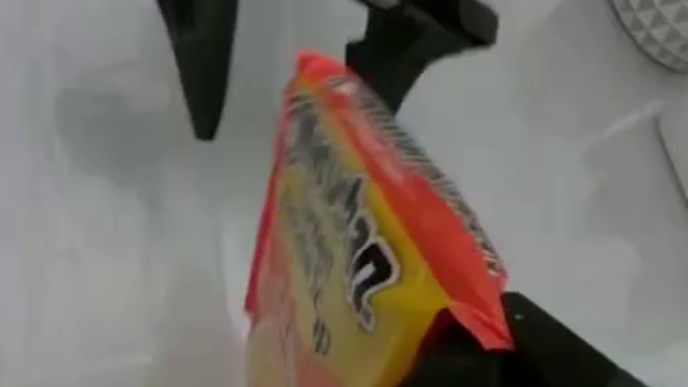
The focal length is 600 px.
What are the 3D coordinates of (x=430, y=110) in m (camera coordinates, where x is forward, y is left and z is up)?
(0.354, -0.052, 0.049)

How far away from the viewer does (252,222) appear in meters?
0.283

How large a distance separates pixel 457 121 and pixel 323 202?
0.239 metres

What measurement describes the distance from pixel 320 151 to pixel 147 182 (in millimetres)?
150

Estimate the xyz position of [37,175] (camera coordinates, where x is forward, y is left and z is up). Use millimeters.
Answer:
(255, 120, 7)

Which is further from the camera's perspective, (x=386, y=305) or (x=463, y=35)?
(x=463, y=35)

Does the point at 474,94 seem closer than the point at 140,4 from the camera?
No

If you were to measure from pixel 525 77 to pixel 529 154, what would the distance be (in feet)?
0.201

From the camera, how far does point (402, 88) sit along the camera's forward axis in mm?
277

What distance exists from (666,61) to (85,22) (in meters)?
0.426

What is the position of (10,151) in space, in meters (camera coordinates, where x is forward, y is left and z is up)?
(0.255, 0.129, 0.016)

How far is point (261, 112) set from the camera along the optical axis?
30.7 centimetres

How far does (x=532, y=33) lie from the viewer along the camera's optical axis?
423mm

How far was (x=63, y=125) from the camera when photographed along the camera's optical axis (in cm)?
26.7

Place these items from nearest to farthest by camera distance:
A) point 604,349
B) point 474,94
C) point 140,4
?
1. point 140,4
2. point 604,349
3. point 474,94

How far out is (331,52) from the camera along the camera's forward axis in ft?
1.115

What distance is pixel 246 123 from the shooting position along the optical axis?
0.301 meters

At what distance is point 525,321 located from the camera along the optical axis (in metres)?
0.087

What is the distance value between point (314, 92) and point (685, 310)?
348 millimetres

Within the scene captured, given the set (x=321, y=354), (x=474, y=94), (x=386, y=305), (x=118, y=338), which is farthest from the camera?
(x=474, y=94)

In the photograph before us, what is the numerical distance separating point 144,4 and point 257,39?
0.055 meters

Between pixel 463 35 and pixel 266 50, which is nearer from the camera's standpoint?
pixel 463 35

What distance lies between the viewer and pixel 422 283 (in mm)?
94
